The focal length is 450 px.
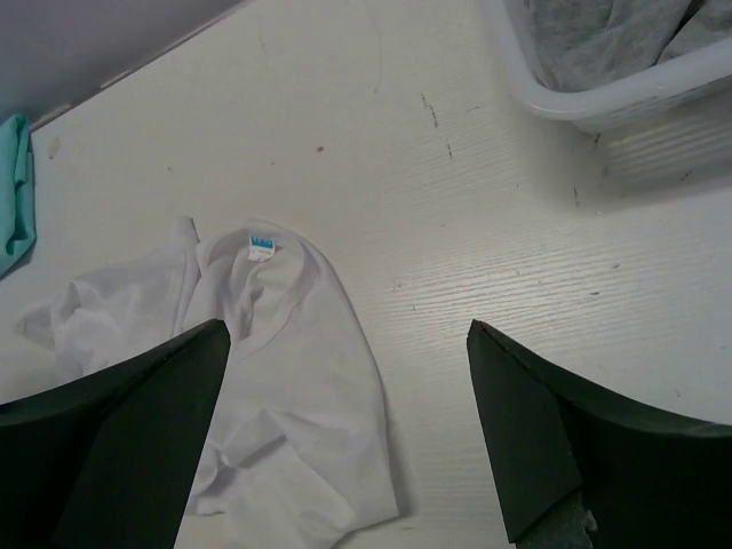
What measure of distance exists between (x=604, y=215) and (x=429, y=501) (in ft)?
0.758

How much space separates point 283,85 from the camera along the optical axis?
45.8 cm

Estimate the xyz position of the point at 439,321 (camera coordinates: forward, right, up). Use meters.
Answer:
(0.336, 0.055, -0.030)

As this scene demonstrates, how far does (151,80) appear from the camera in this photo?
56.7 cm

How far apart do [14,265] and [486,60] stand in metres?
0.677

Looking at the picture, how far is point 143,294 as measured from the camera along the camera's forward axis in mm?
432

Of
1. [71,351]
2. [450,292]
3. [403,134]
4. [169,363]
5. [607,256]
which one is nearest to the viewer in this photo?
[169,363]

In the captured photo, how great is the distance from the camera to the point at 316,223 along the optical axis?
0.405 meters

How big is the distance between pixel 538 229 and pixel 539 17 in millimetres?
139

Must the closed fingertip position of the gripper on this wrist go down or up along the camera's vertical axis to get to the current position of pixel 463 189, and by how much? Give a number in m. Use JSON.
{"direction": "up", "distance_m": 0.088}

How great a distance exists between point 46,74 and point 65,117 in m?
0.057

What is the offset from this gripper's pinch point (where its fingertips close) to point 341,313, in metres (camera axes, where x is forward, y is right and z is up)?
(0.222, -0.014, -0.010)

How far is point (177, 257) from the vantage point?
1.546 feet

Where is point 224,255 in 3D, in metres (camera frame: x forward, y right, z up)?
(0.429, -0.136, 0.025)

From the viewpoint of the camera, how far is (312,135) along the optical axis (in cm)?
42.7

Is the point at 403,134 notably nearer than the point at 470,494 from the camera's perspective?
No

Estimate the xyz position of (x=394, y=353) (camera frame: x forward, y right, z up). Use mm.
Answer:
(348, 21, -56)

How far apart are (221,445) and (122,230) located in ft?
1.001

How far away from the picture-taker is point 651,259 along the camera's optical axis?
0.282m

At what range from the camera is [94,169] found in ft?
1.922

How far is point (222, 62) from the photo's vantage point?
20.05 inches

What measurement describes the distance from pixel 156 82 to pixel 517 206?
19.08 inches

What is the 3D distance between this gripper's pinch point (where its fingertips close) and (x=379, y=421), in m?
0.204

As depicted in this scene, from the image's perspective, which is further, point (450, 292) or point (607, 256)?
point (450, 292)

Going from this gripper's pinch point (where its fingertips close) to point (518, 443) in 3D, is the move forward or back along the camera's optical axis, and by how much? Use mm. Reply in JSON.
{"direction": "back", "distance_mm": 45}

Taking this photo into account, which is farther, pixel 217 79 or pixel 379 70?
pixel 217 79

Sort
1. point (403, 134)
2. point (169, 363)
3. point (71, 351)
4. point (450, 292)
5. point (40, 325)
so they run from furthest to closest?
point (40, 325) → point (71, 351) → point (403, 134) → point (450, 292) → point (169, 363)
